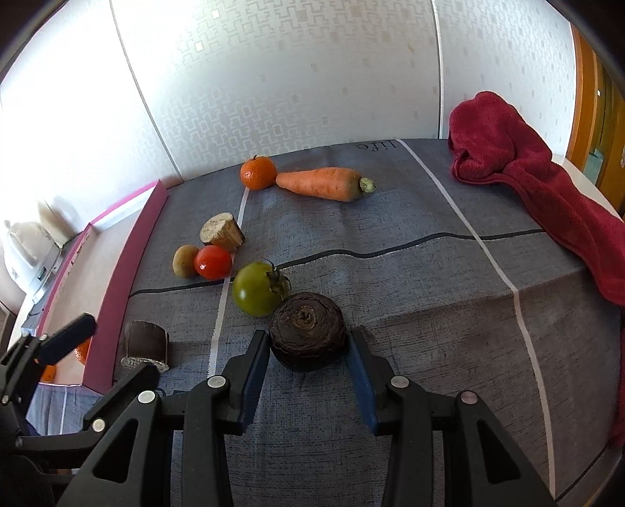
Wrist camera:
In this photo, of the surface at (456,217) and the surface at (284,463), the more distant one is the surface at (456,217).
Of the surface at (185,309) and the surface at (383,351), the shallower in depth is the surface at (383,351).
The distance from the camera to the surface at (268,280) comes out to 132 millimeters.
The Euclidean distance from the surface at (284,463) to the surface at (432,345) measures 99 millimeters.
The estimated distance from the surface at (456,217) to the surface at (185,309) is 226 millimeters.
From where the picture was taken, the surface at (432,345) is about 113 millimeters away.
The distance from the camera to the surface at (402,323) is 123 millimeters.
